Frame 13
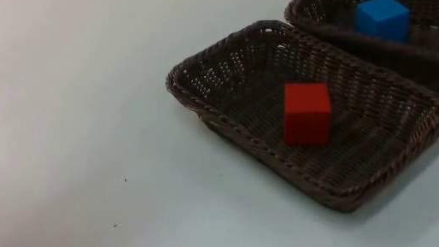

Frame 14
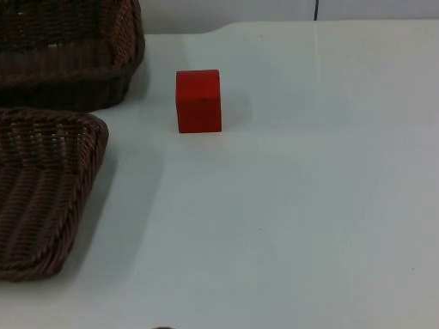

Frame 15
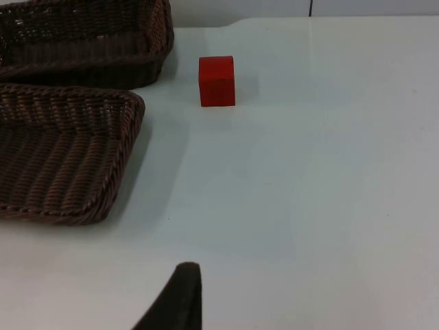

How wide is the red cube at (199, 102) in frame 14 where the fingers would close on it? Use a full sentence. The width of the red cube at (199, 102) in frame 14 is 5 centimetres.
